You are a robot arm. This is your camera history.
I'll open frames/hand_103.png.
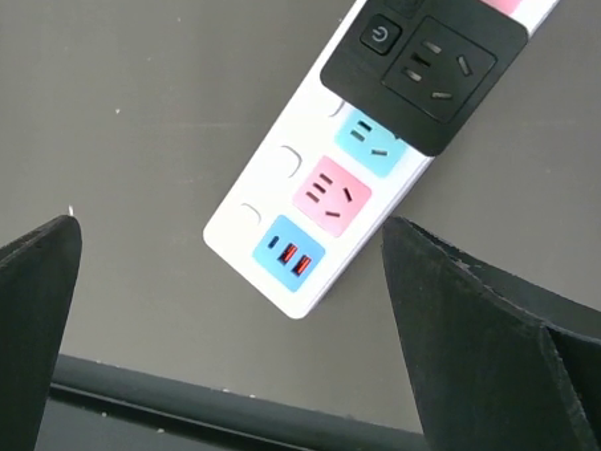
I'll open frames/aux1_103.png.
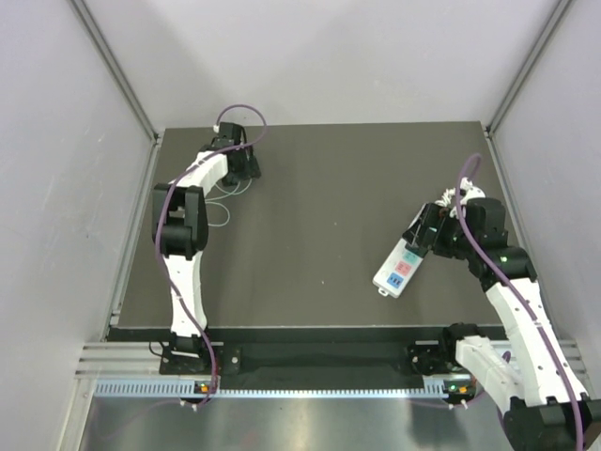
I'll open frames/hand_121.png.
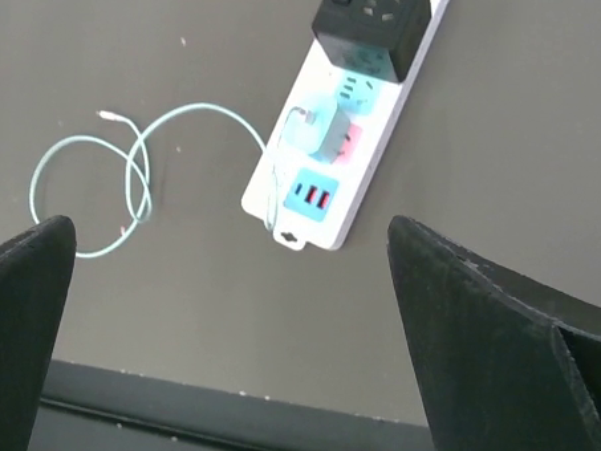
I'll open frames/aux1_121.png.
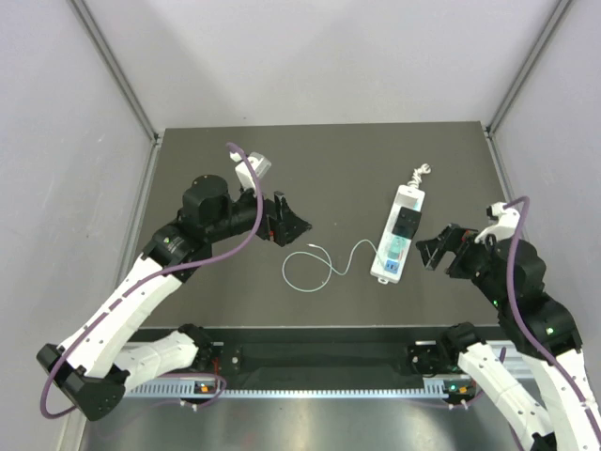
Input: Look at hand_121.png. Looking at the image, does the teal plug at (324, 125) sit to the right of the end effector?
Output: yes
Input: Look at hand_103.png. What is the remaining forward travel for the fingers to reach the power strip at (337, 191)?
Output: 3.3 inches
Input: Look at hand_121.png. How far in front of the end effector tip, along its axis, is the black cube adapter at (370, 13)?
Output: 7.8 inches
